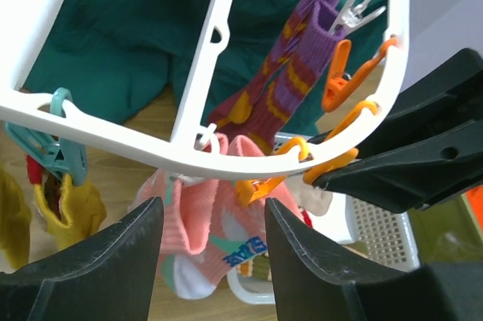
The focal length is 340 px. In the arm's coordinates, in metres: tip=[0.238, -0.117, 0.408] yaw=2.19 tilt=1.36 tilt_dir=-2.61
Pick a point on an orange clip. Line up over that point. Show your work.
Orange clip: pixel (338, 90)
Spot straight below the gripper: (120, 293)
Error right in the image ≈ 0.102 m
Error up in the image ≈ 0.109 m
Image right, in the arm's axes = (cos(yaw), sin(yaw)) = (cos(2.19), sin(2.19)) = (-0.580, 0.814)
Image up, in the arm's axes = (-sin(yaw), cos(yaw)) = (-0.814, -0.580)
Move = error right × image right + error up × image up = 0.102 × (-0.580, 0.814) + 0.109 × (-0.814, -0.580) = (-0.148, 0.020) m
New position = tip + move = (0.238, -0.117) + (-0.148, 0.020) = (0.090, -0.097) m
Distance to move = √((-0.148)² + 0.020²) = 0.149 m
Already lined up (within 0.02 m)? 0.149 ≥ 0.02, so no
